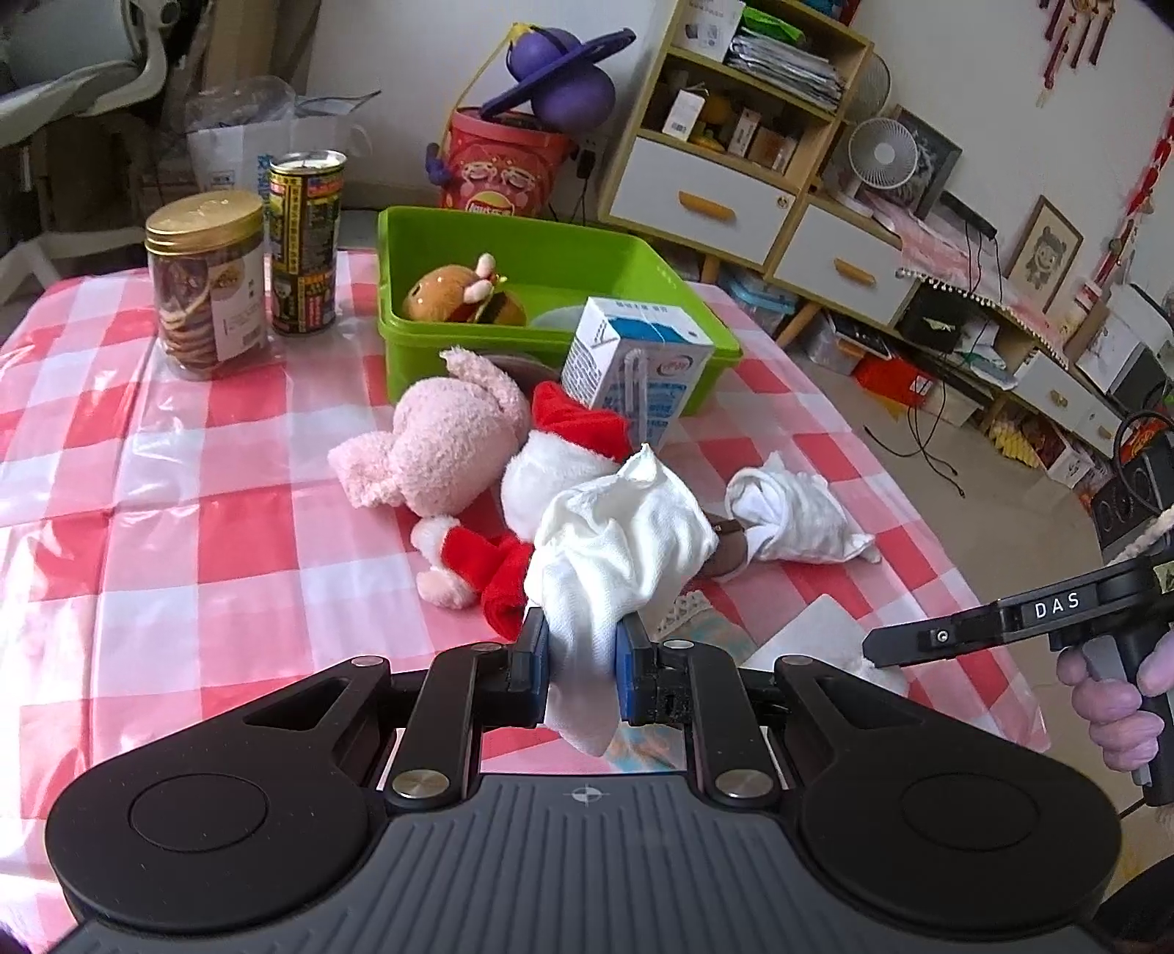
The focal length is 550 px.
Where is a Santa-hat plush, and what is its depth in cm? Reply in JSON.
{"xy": [572, 445], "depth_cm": 22.9}
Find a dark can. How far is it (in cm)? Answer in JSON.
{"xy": [303, 180], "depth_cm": 27.1}
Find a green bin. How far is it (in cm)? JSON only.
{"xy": [556, 266], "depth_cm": 48.6}
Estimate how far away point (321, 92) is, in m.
0.968
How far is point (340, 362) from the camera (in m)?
0.344
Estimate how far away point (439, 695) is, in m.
0.081
